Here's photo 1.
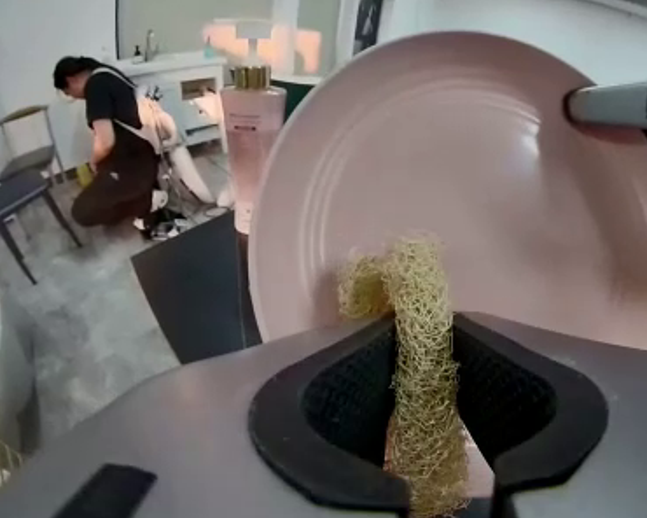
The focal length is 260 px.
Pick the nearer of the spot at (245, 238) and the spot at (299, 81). The spot at (245, 238).
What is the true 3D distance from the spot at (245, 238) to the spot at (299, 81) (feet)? 8.2 feet.
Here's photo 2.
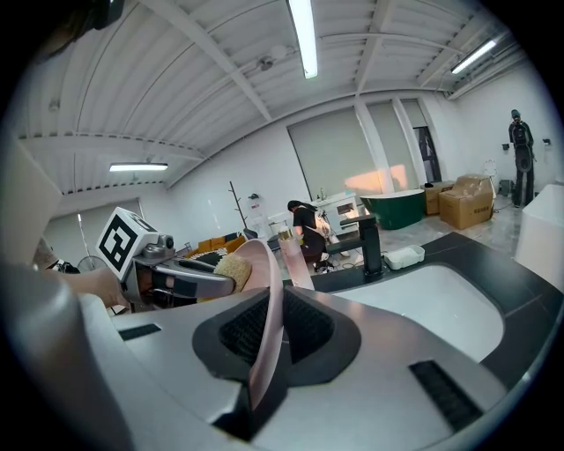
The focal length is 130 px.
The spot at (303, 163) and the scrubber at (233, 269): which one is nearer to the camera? The scrubber at (233, 269).
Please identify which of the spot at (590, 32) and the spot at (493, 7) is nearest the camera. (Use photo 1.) The spot at (590, 32).
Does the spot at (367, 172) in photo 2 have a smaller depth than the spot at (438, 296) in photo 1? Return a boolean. False
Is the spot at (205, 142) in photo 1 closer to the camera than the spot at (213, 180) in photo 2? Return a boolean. True
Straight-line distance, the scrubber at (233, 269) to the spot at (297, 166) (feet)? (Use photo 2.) 9.4 feet.
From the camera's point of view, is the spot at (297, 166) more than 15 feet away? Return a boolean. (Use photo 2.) False
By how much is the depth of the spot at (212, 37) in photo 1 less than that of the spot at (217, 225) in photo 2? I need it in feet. 4.5 feet.
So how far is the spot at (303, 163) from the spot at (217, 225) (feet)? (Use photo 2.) 8.9 feet.
